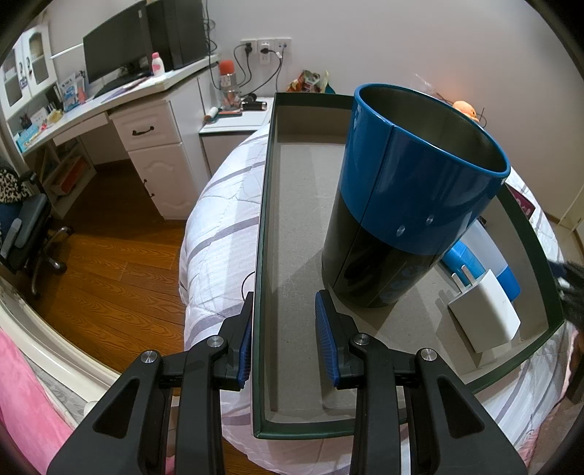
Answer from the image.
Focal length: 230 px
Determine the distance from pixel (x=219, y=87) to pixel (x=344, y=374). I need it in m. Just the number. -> 1.139
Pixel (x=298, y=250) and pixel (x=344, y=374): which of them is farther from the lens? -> pixel (x=298, y=250)
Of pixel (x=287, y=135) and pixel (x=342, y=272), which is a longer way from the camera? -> pixel (x=287, y=135)
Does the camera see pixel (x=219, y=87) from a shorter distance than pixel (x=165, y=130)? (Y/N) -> N.
